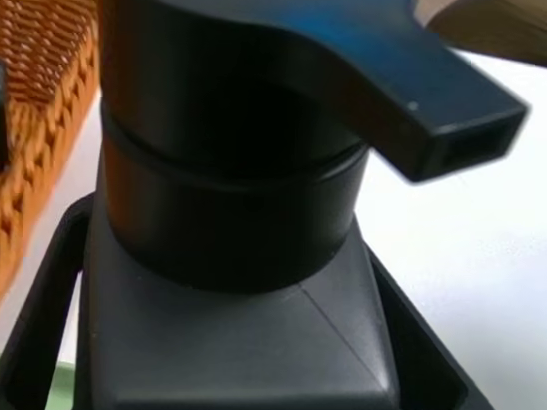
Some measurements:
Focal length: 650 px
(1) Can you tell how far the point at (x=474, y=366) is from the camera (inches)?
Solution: 12.5
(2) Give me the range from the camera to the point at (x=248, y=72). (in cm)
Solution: 6.2
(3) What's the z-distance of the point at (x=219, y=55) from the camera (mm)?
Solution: 61
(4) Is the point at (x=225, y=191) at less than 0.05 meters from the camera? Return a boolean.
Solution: False
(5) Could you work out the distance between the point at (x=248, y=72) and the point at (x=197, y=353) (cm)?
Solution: 3.4
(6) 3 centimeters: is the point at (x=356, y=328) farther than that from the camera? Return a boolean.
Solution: True
